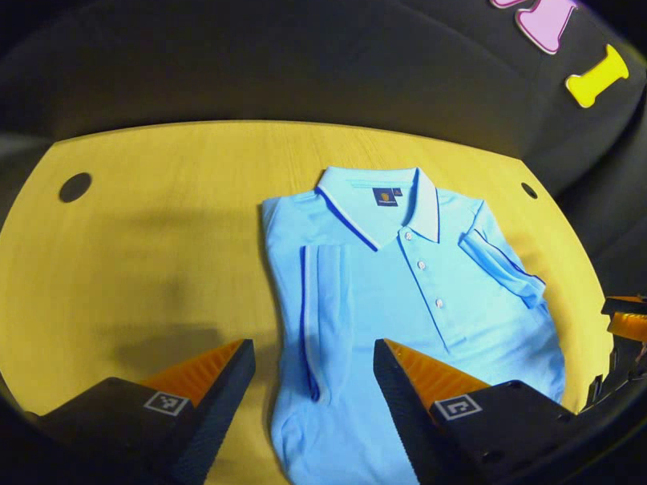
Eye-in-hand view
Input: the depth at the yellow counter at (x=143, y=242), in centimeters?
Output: About 20.5 centimeters.
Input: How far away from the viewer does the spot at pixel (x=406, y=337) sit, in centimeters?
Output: About 20.7 centimeters.
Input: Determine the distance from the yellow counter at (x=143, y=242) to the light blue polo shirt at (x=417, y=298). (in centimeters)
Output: About 26.9 centimeters.
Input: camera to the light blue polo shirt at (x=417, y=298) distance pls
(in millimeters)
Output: About 232 millimeters.
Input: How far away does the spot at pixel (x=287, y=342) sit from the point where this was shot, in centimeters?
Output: About 18.5 centimeters.
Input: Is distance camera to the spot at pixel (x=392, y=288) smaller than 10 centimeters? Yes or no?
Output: No.
